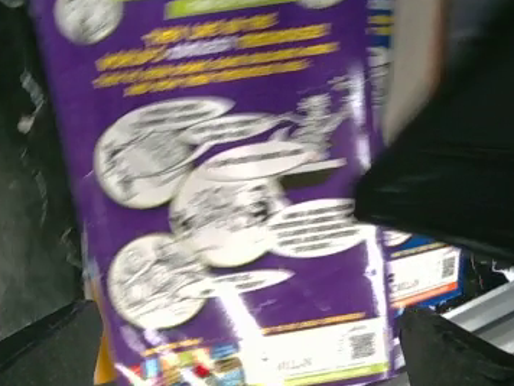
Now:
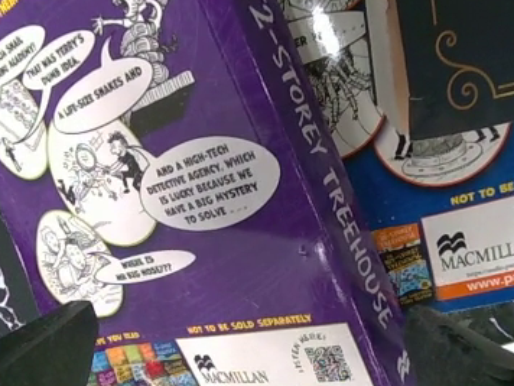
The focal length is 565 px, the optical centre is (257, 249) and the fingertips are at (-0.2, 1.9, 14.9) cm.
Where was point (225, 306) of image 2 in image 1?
[299, 311]
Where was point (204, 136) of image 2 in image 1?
[333, 198]
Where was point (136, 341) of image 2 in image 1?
[196, 347]
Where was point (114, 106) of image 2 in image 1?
[267, 168]
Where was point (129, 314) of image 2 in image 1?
[198, 323]
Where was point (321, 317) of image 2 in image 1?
[369, 314]
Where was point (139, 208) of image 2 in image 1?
[255, 239]
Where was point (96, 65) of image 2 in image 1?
[262, 140]
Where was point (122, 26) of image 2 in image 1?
[296, 124]
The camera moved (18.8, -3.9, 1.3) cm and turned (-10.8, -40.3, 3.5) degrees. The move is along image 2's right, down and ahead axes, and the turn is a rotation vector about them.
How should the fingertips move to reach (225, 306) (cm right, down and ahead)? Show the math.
In image 1: (299, 311)
Lens distortion: small
Without the rotation = (299, 311) rotated by (10.8, 40.3, -3.5) degrees = (815, 182)
Disparity in x = 815 - 225 = 590 px
Pixels from centre = 815 - 257 = 558 px
Depth = (focal length · move right - pixels from centre · move ahead) / disparity = (565 · 18.8 - 558 · 1.3) / 590 = (10622 - 725.4) / 590 = 9896.6 / 590 = 16.8 cm
Right of the camera = (x - centre x) · depth / focal length = (225 - 257) · 16.8 / 565 = -1.0 cm
Down from the camera = (y - centre y) · depth / focal length = (306 - 249) · 16.8 / 565 = 1.7 cm
Offset = (right, down, depth) - fingertips = (-1.0, 1.7, 16.8) - (-0.2, 1.9, 14.9) = (-0.8, -0.2, 1.9) cm
Between the fingers? maybe
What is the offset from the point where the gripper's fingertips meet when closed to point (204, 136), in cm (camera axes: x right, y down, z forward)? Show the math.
In image 1: (333, 198)
Lens distortion: small
Without the rotation = (333, 198) rotated by (10.8, 40.3, -3.5) degrees = (895, 4)
Disparity in x = 895 - 204 = 691 px
Pixels from centre = 895 - 257 = 638 px
Depth = (focal length · move right - pixels from centre · move ahead) / disparity = (565 · 18.8 - 638 · 1.3) / 691 = (10622 - 829.4) / 691 = 9792.6 / 691 = 14.2 cm
Right of the camera = (x - centre x) · depth / focal length = (204 - 257) · 14.2 / 565 = -1.3 cm
Down from the camera = (y - centre y) · depth / focal length = (136 - 249) · 14.2 / 565 = -2.8 cm
Offset = (right, down, depth) - fingertips = (-1.3, -2.8, 14.2) - (-0.2, 1.9, 14.9) = (-1.1, -4.7, -0.7) cm
Between the fingers? no
